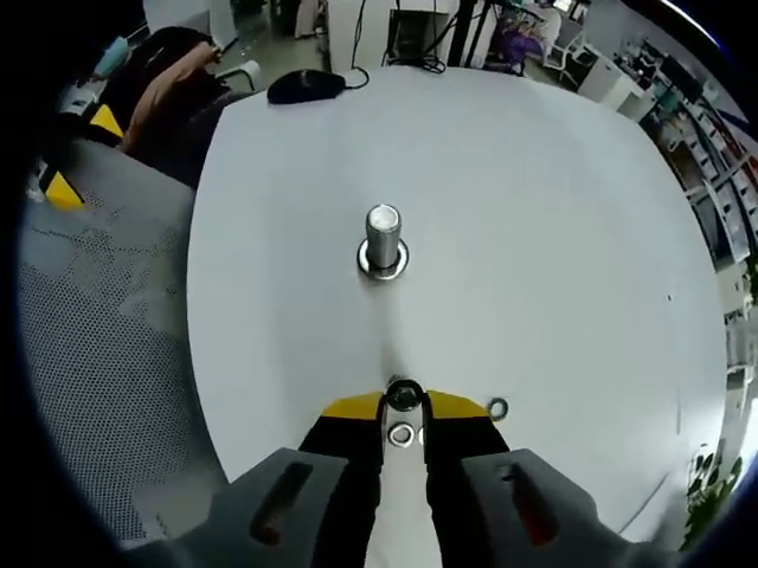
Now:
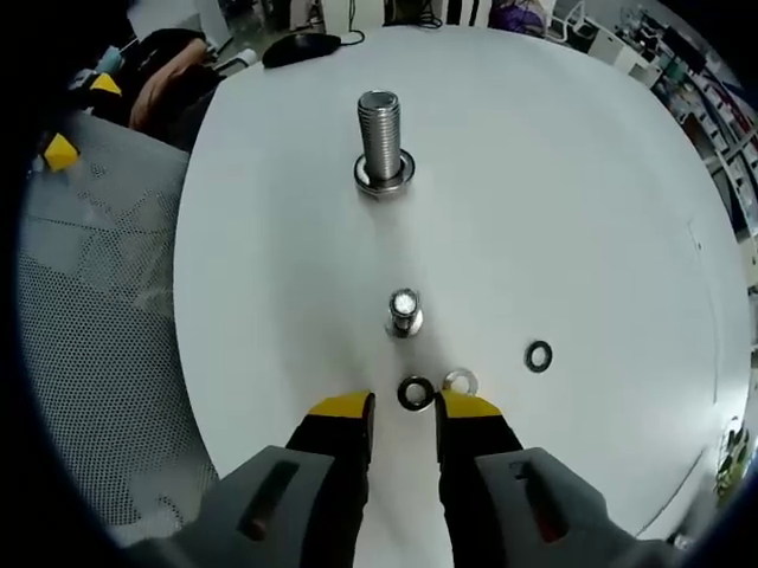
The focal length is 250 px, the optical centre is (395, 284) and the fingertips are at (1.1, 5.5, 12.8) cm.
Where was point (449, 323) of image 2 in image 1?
[429, 380]
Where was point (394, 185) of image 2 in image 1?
[391, 274]
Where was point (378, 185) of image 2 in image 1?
[376, 271]
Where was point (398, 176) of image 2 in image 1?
[394, 266]
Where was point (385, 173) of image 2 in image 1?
[384, 263]
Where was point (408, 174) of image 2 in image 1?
[403, 263]
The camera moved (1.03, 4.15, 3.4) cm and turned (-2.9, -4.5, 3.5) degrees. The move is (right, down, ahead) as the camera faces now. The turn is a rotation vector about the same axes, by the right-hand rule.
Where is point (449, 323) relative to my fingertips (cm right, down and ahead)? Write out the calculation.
Same point in image 1: (429, 380)
Lens distortion: too large to triangulate
Depth by eye ≈ 14.0 cm
Right of the camera = (x - centre x) · depth / focal length = (449 - 395) · 14.0 / 250 = 3.0 cm
Down from the camera = (y - centre y) · depth / focal length = (323 - 284) · 14.0 / 250 = 2.2 cm
Offset = (right, down, depth) - fingertips = (3.0, 2.2, 14.0) - (1.1, 5.5, 12.8) = (1.9, -3.3, 1.2) cm
Between the fingers? no
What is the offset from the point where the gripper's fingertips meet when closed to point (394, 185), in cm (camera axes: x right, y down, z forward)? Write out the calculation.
Same point in image 1: (391, 274)
Lens distortion: too large to triangulate
Depth by eye ≈ 13.9 cm
Right of the camera ≈ 0.0 cm
Down from the camera ≈ -5.8 cm
Offset = (right, down, depth) - fingertips = (0.0, -5.8, 13.9) - (1.1, 5.5, 12.8) = (-1.1, -11.3, 1.1) cm
Between the fingers? no
